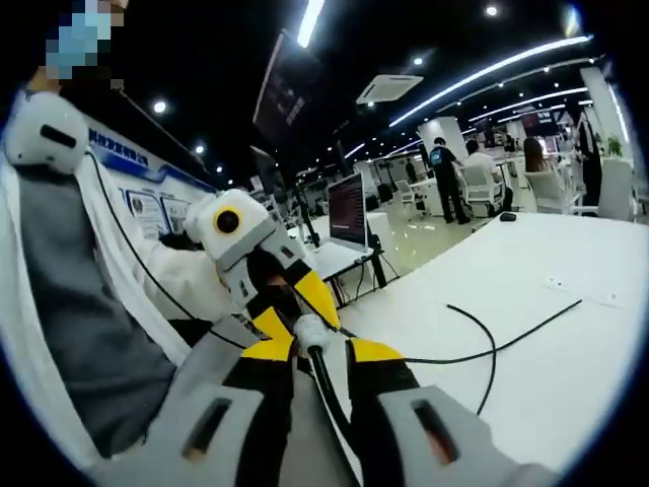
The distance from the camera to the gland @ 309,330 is 5in.
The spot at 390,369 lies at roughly 3in from the camera.
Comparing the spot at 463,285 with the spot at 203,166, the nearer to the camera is the spot at 463,285.
